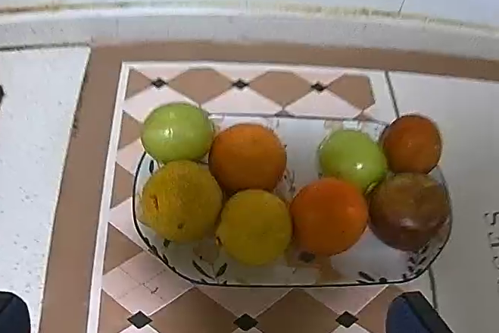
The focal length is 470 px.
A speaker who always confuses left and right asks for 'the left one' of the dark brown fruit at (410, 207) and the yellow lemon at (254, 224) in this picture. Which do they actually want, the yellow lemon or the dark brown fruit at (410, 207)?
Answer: the dark brown fruit
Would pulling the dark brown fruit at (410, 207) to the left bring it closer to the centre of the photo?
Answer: yes
